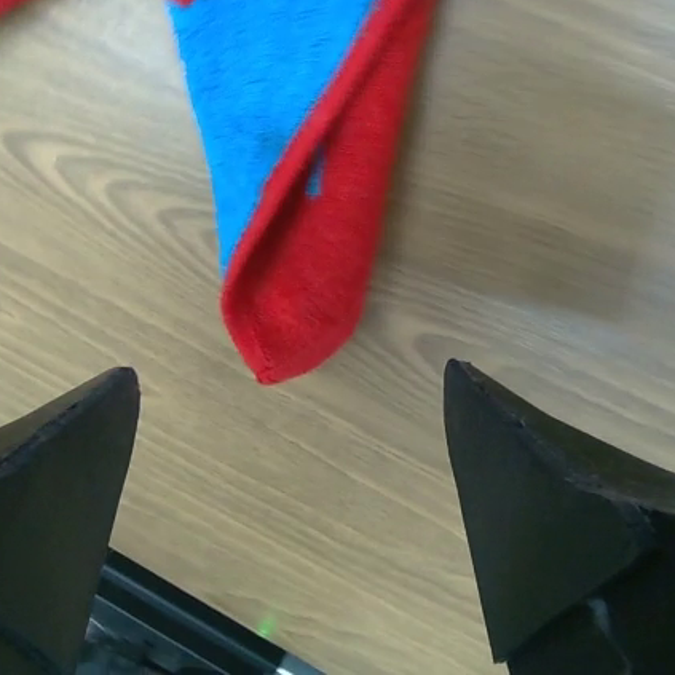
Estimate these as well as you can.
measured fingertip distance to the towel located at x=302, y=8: 8.6 cm
